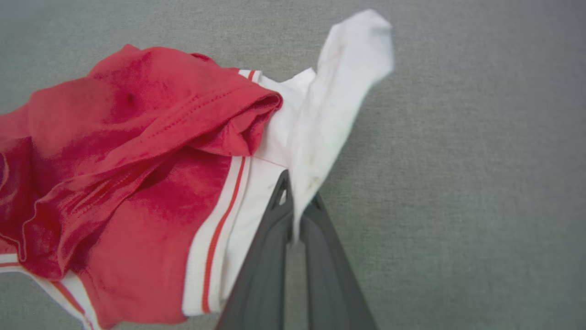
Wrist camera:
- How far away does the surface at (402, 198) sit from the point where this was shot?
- 15.1 cm
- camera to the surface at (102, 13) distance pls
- 25.3 cm
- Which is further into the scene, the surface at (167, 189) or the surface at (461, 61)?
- the surface at (461, 61)
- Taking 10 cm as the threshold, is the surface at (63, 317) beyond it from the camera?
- yep
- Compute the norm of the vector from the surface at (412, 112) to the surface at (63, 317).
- 30.5 cm
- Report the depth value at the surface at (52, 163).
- 13.9 cm
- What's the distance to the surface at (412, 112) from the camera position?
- 16.9 cm
